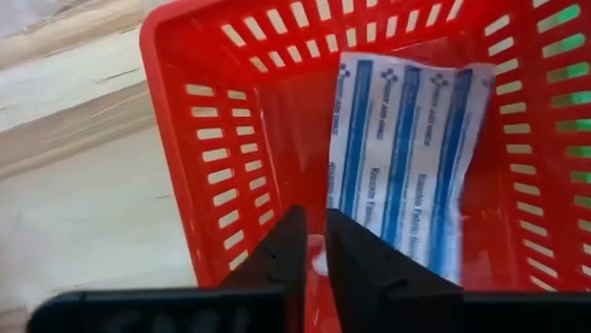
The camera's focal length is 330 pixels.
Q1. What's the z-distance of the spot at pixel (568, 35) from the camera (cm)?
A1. 8.4 cm

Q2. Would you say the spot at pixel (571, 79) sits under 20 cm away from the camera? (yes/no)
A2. Yes

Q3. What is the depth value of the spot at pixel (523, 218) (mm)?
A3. 119 mm

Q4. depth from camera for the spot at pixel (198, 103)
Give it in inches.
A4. 4.1 in

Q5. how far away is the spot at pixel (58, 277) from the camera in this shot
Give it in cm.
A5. 17.2 cm

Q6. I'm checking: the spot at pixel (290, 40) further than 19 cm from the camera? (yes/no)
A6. No

